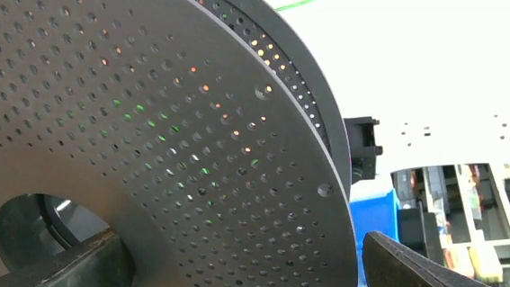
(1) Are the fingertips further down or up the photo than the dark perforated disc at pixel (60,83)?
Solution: down
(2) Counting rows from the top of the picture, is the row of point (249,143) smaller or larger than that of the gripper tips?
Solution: smaller
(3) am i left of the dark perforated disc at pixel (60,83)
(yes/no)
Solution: no
